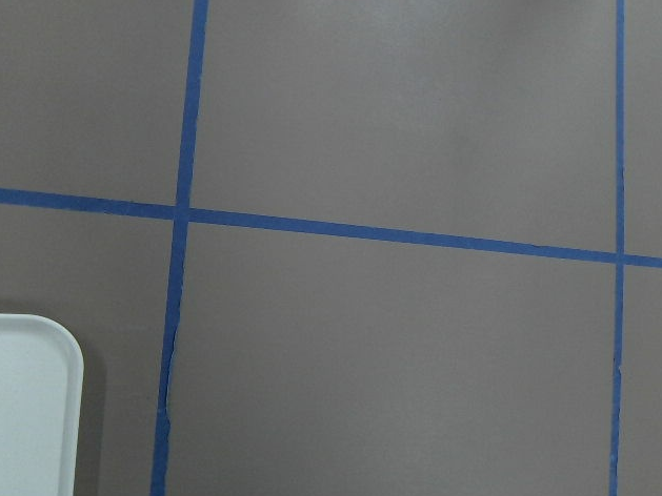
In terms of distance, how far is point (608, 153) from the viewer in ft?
1.535

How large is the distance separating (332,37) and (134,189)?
19.3 centimetres

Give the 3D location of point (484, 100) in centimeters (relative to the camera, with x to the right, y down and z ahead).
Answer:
(13.4, -12.9, 42.8)

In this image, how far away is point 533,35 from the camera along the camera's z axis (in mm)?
448

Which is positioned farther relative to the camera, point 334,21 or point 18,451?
point 334,21

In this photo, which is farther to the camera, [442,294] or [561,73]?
[561,73]

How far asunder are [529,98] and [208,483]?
0.414 m

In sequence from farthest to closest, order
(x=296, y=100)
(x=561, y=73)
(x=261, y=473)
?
(x=561, y=73), (x=296, y=100), (x=261, y=473)

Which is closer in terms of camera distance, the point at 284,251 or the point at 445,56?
the point at 284,251

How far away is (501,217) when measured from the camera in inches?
16.81

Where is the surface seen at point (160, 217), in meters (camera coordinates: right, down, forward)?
(-0.119, -0.022, 0.341)

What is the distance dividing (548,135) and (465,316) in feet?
0.612

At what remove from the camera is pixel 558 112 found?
0.452m

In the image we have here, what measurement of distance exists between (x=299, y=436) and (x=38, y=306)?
0.200 m

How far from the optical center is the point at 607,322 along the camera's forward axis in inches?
17.95

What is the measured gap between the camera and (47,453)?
0.310m

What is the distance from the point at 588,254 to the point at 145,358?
39.1 centimetres

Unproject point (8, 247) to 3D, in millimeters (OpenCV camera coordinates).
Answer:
(-206, 0, 312)

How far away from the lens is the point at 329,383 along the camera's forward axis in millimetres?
371

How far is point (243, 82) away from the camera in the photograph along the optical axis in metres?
0.364

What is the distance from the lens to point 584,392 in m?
0.443

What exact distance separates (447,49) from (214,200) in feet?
0.780

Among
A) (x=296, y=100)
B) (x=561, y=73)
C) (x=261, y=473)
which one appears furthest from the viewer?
(x=561, y=73)
